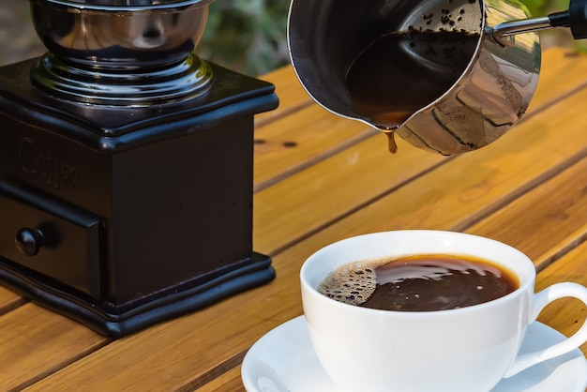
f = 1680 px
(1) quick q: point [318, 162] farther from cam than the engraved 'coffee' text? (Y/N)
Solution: Y.
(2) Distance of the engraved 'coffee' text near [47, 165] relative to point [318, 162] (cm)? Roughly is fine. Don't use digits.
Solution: Twenty centimetres.
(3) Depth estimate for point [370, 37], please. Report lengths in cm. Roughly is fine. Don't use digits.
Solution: Seventy-eight centimetres.
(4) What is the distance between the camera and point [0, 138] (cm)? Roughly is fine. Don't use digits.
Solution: Eighty centimetres.
